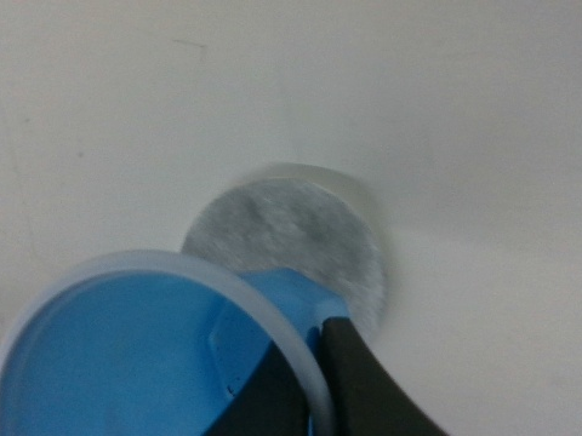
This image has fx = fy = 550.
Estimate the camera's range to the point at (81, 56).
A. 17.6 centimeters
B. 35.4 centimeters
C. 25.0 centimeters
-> C
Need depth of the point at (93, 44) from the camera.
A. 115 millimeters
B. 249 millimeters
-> B
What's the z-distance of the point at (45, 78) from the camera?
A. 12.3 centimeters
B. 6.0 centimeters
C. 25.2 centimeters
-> C
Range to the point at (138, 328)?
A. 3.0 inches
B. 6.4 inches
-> B
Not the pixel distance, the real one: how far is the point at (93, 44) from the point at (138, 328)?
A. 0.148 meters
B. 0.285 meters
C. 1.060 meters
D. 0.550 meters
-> A
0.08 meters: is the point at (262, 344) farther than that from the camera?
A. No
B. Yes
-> B
